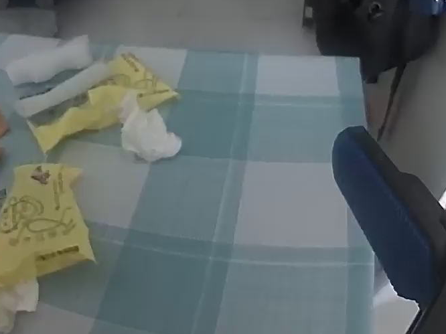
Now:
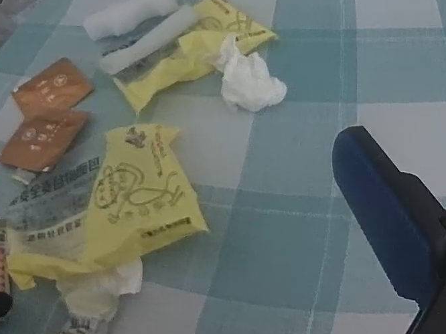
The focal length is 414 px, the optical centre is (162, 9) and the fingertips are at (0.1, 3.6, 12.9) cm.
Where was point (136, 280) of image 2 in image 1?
[32, 299]
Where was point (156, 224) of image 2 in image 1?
[49, 249]
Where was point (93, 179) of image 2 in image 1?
out of view
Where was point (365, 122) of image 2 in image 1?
[252, 177]
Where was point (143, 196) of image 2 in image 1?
[41, 225]
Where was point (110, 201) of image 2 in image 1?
[12, 227]
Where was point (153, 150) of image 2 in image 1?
[54, 187]
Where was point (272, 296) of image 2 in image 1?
[153, 323]
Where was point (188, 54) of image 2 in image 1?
[95, 105]
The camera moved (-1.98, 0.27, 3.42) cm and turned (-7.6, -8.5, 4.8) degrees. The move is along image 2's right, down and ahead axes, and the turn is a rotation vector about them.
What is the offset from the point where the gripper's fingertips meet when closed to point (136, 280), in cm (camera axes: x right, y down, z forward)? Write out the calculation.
Match in image 1: (32, 299)
Lens distortion: too large to triangulate
Depth by eye: about 19.7 cm
Right of the camera: about -1.4 cm
Down from the camera: about 15.3 cm
From the fingertips = (right, down, depth) - fingertips = (-1.4, 15.3, 19.7) - (0.1, 3.6, 12.9) = (-1.5, 11.7, 6.8) cm
Between the fingers? no
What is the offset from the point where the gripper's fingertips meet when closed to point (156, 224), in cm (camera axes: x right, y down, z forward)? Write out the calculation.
Match in image 1: (49, 249)
Lens distortion: too large to triangulate
Depth by eye: about 19.4 cm
Right of the camera: about -0.3 cm
Down from the camera: about 11.2 cm
From the fingertips = (right, down, depth) - fingertips = (-0.3, 11.2, 19.4) - (0.1, 3.6, 12.9) = (-0.4, 7.6, 6.5) cm
Between the fingers? no
